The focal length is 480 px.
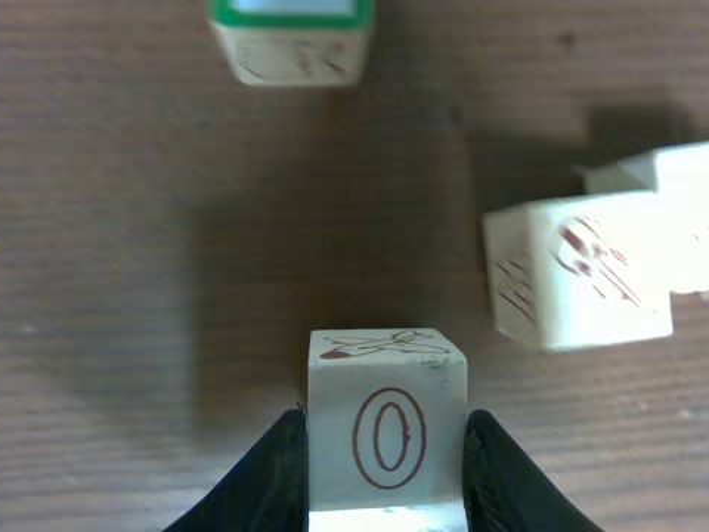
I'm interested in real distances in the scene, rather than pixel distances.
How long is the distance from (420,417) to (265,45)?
79 millimetres

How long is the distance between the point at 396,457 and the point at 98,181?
9.3 cm

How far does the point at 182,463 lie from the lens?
12.0 centimetres

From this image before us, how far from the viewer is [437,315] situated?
0.12 m

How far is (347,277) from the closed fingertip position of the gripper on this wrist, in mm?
42

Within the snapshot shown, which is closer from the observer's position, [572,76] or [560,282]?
[560,282]

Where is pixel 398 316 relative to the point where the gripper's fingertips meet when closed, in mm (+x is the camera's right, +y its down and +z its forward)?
(6, -21, 28)

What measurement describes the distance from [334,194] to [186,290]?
1.70 inches

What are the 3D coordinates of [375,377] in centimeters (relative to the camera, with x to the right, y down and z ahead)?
(0.4, 2.1, 9.0)

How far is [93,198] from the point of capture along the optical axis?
11.8cm

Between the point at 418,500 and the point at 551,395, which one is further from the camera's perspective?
the point at 551,395

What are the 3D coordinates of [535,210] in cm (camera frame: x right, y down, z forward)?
(3.7, -1.1, 9.6)

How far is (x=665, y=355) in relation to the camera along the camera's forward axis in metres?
0.13

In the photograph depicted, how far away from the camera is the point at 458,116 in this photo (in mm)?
124

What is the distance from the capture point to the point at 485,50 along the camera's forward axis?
0.408 feet

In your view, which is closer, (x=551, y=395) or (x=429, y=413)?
(x=429, y=413)

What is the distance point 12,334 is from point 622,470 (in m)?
0.16

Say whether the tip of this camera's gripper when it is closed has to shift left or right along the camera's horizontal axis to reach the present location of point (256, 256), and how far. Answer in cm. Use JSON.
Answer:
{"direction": "left", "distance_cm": 2.9}

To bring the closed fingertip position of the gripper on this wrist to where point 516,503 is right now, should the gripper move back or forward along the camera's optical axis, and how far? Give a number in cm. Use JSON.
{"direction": "back", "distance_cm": 3.6}

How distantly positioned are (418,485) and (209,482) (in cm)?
5.9

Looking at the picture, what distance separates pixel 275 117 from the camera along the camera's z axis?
12.1 centimetres

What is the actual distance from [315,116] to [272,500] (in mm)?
88

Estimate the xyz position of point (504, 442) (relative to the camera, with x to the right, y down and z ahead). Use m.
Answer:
(0.025, 0.029, 0.077)

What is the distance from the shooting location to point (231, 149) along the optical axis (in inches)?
4.72

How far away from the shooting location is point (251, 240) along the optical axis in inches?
4.74
